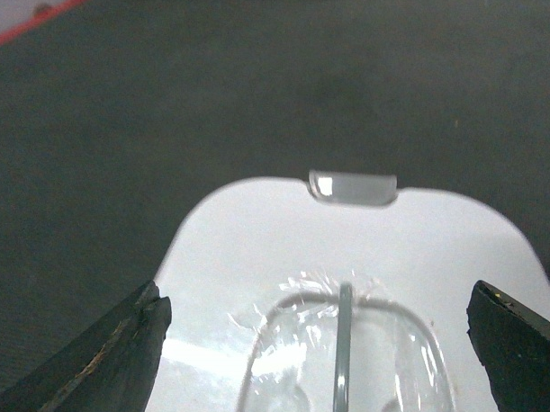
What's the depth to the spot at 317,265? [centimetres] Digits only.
19
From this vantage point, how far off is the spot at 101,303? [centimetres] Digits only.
23
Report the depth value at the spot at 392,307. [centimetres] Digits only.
18
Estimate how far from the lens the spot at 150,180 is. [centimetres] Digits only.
32
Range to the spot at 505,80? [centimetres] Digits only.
43
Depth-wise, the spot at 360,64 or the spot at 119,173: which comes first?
spot at 119,173
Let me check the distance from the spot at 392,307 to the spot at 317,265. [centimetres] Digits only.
4
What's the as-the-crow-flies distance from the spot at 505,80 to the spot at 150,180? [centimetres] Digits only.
42
